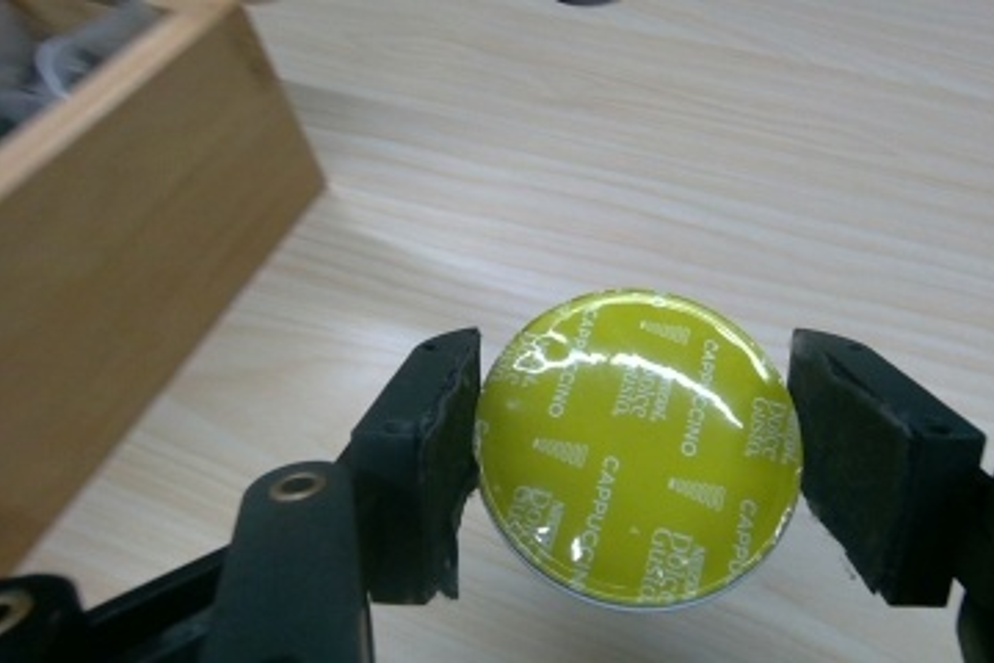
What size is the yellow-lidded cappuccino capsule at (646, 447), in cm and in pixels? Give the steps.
Physical size ≈ 4.6 cm
Opposite edges: (476, 447), (802, 447)
Size in the image = 802 - 476 = 326 px
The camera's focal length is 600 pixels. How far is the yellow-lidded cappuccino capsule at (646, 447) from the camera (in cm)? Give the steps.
Depth = focal length · physical size / size in the image = 600 · 4.6 / 326 = 8.5 cm
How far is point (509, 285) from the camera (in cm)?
20.9
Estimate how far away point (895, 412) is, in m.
0.071
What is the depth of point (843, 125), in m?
0.257
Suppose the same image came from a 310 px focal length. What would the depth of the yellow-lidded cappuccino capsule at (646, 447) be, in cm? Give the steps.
Depth = focal length · physical size / size in the image = 310 · 4.6 / 326 = 4.4 cm
